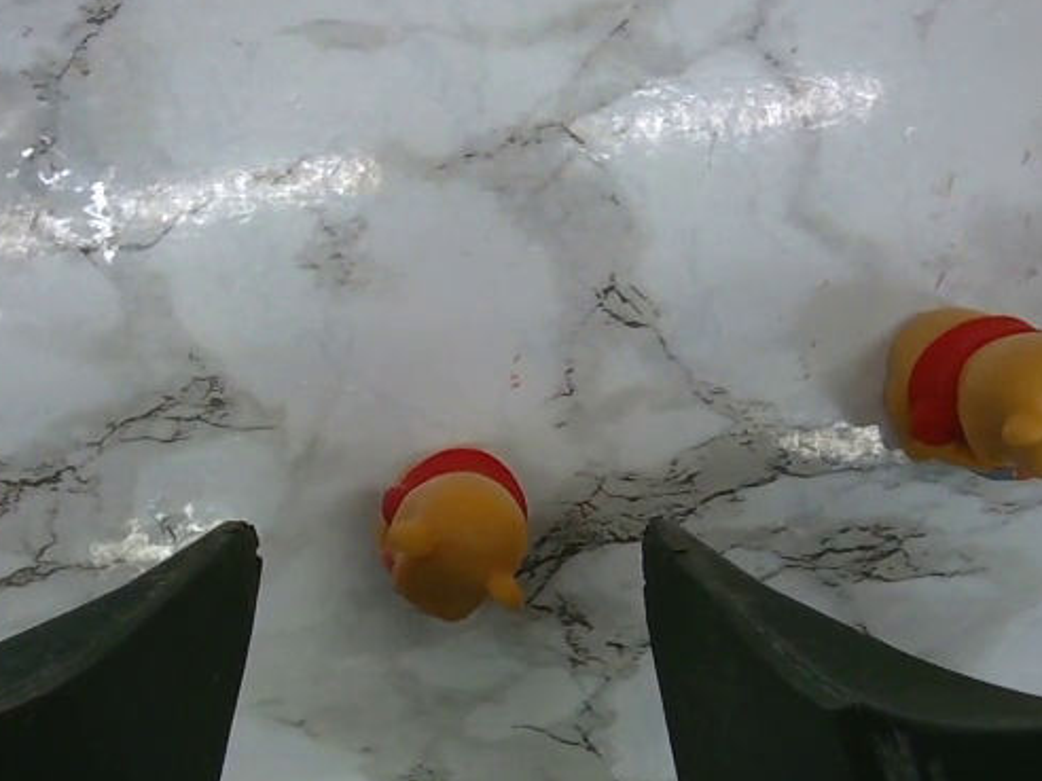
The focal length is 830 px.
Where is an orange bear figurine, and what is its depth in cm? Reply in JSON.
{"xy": [456, 515], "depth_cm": 13.9}
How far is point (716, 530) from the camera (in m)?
0.184
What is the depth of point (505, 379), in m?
0.177
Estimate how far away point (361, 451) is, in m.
0.180
